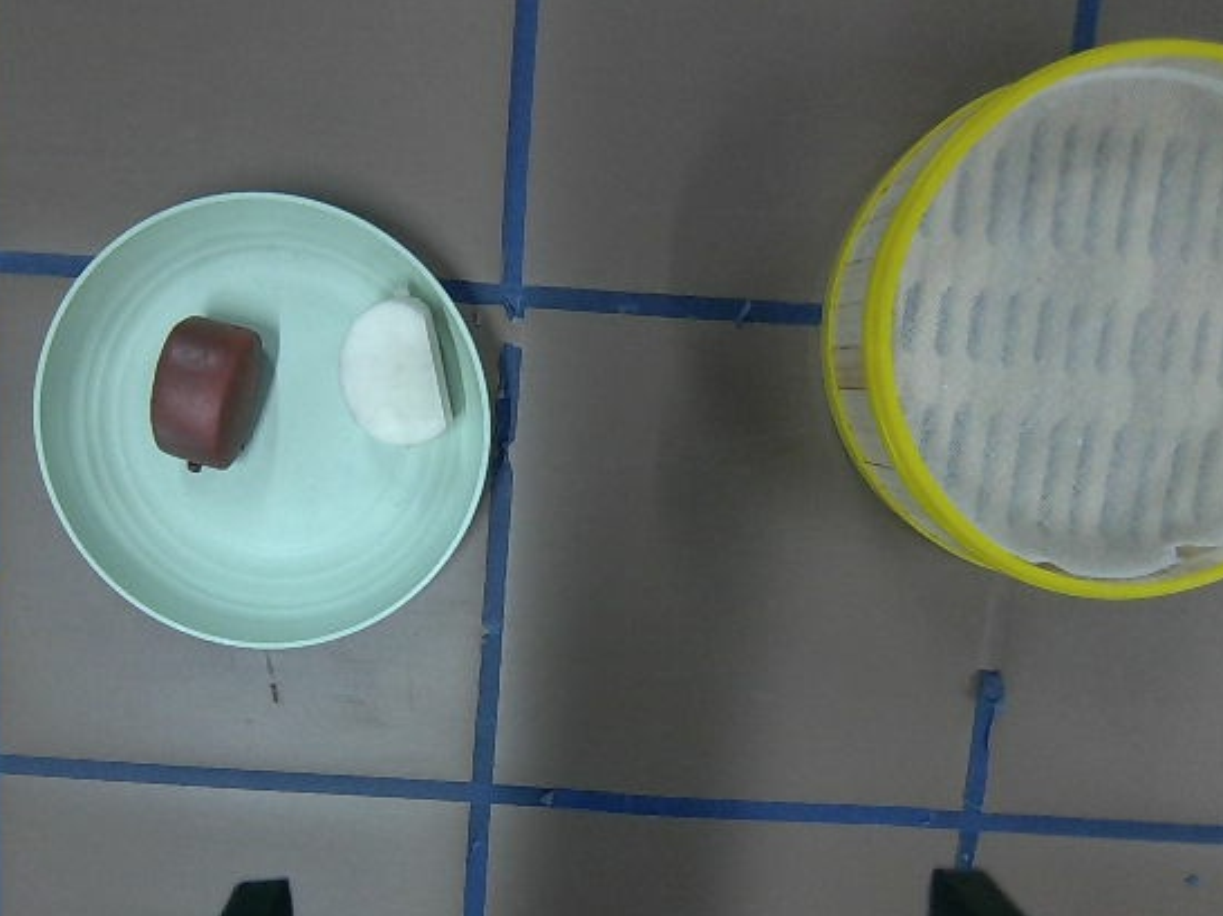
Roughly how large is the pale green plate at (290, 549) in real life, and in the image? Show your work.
Actual span ~ 20.0 cm
Edges: (34, 419), (489, 419)
Span in pixels = 489 - 34 = 455 px
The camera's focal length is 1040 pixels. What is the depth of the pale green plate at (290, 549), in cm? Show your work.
Depth = focal length * actual span / span in pixels = 1040 * 20.0 / 455 = 45.7 cm
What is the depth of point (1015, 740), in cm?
50.8
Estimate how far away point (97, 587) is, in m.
0.49
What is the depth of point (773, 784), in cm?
51.1
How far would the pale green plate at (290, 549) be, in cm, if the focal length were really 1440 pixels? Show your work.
Depth = focal length * actual span / span in pixels = 1440 * 20.0 / 455 = 63.3 cm
